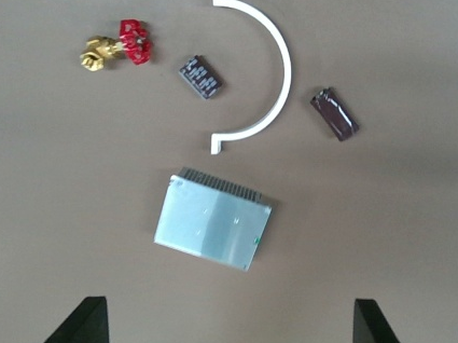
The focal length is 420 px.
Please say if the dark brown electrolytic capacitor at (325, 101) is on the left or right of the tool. right
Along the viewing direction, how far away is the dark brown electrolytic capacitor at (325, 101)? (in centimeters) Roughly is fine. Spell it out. fifty centimetres
